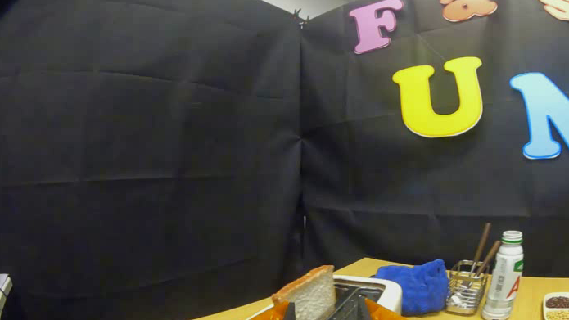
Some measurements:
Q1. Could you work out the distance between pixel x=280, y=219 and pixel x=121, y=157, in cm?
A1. approx 71.2 cm

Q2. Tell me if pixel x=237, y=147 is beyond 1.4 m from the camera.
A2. No.

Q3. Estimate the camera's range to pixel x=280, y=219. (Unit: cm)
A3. Close to 113.2 cm.

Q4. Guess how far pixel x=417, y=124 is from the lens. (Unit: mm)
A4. The depth is 813 mm.

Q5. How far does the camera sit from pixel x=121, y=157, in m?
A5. That's 0.760 m.

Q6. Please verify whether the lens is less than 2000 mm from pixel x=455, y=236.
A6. Yes.

